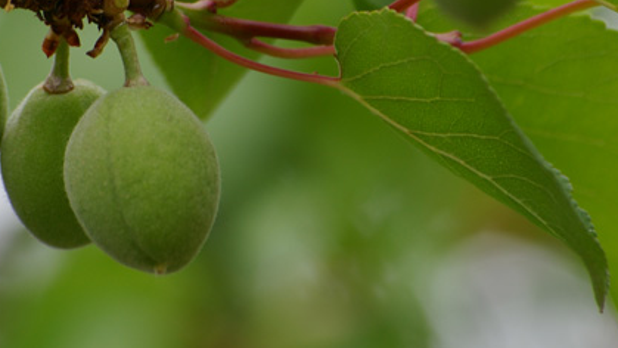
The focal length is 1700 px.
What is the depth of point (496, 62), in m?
0.273
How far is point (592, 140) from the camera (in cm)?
27.2
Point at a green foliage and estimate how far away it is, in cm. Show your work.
Position in the image: (459, 124)
Edge pixels: (344, 21), (606, 260)
Apparent size = √((606 − 344)² + (260 − 21)²) = 355 px
Physical size ≈ 4.8 cm
Depth = focal length × physical size / apparent size = 1700 × 4.8 / 355 = 23.0 cm
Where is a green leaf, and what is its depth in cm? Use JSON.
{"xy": [606, 143], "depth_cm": 27.1}
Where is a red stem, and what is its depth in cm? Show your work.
Position in the image: (251, 62)
Edge pixels: (182, 33), (332, 86)
Apparent size = √((332 − 182)² + (86 − 33)²) = 159 px
Physical size ≈ 2.4 cm
Depth = focal length × physical size / apparent size = 1700 × 2.4 / 159 = 25.7 cm
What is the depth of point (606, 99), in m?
0.270
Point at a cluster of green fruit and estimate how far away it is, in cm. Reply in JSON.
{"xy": [42, 149], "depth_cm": 23.9}
